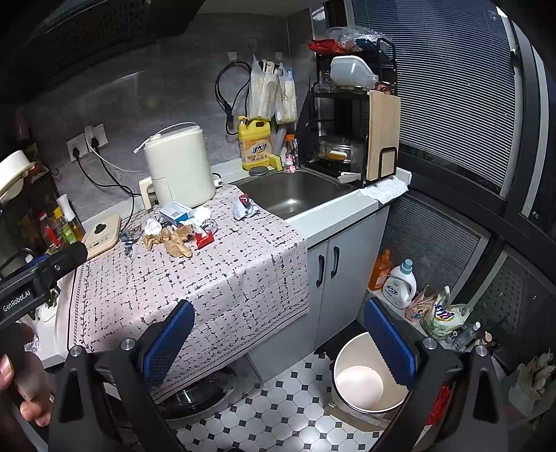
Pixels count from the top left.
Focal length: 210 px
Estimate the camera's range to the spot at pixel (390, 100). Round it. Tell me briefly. Maybe 53 cm.
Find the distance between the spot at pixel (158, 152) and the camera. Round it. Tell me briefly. 52 cm or so.
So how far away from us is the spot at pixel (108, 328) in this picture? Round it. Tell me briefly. Around 31 cm.
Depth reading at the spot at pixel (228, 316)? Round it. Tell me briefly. Close to 47 cm.
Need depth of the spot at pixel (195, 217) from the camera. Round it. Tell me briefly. Somewhere near 59 cm.
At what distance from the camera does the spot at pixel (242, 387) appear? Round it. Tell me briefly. It's roughly 81 cm from the lens.
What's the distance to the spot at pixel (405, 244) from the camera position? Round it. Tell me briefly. The camera is 88 cm from the spot at pixel (405, 244).
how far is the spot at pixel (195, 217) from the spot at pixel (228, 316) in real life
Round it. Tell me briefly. Looks like 30 cm.
